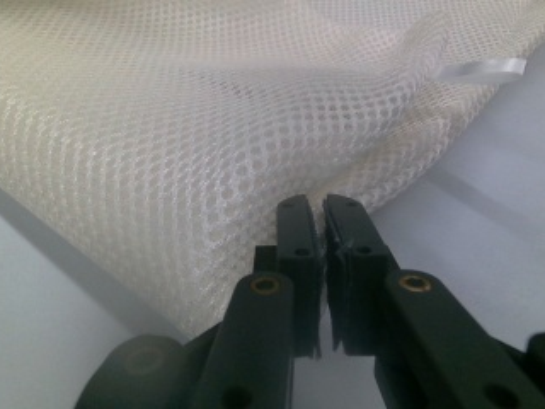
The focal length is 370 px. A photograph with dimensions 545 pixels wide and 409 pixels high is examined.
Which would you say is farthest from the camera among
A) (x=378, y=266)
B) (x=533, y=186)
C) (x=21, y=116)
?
(x=533, y=186)

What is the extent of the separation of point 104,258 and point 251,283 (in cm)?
5.3

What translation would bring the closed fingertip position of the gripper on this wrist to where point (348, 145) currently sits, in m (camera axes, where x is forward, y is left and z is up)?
(0.017, -0.014, 0.027)

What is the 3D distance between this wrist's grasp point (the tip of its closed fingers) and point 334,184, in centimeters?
2.1

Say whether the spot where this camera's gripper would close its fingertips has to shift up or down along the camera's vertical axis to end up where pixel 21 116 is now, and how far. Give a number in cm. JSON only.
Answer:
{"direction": "up", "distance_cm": 3.3}

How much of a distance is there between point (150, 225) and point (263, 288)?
0.04 metres

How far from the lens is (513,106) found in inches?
7.54

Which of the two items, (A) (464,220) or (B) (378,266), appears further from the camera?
(A) (464,220)

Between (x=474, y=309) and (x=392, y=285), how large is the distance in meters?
0.09

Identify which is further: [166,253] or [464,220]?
[464,220]

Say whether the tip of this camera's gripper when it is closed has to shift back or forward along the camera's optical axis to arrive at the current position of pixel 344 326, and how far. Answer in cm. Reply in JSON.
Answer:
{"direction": "back", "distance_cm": 3.5}

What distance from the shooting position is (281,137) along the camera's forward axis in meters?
0.11

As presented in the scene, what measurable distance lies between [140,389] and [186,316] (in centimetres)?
4.5

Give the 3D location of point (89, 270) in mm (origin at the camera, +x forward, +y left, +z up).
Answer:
(134, 66, -23)

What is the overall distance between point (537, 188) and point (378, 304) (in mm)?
137

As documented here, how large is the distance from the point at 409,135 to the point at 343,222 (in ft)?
0.28

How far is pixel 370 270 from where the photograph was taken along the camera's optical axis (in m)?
0.07

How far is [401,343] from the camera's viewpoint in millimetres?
61

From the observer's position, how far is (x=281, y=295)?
6.6 cm

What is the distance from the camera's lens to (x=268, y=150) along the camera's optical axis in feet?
0.36

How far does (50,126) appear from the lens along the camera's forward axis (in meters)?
0.11

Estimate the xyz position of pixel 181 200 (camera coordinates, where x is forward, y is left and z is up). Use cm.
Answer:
(9.5, 2.3, 0.1)

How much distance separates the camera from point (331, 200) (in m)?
0.10

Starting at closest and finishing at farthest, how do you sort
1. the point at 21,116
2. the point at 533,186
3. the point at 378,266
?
the point at 378,266, the point at 21,116, the point at 533,186

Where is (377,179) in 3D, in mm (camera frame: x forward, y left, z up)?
(133, -38, 9)

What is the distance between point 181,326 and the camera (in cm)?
9.9
